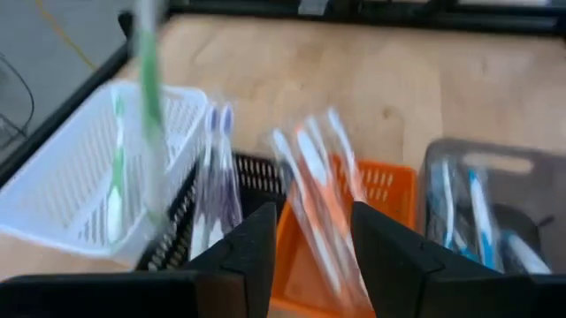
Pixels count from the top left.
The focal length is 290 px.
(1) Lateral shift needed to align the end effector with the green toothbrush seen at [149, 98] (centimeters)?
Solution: 8.9 centimeters left.
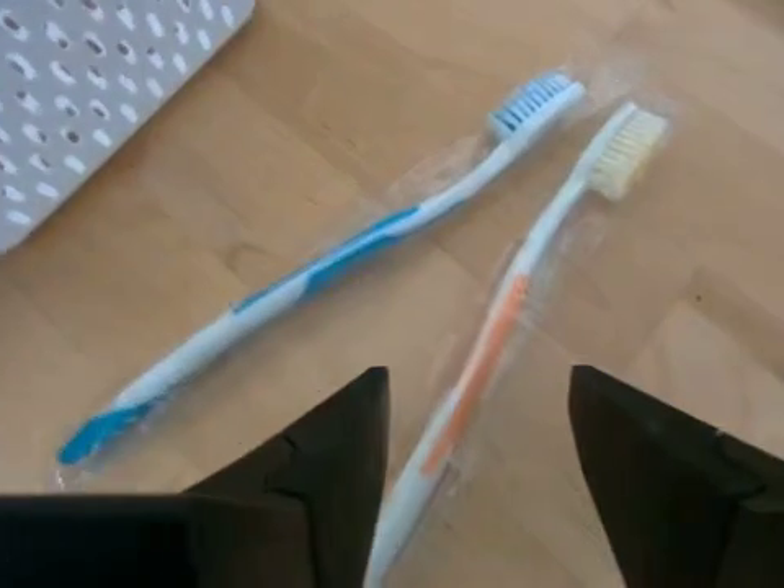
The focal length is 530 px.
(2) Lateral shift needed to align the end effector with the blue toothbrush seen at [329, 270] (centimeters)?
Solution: 4.0 centimeters left.
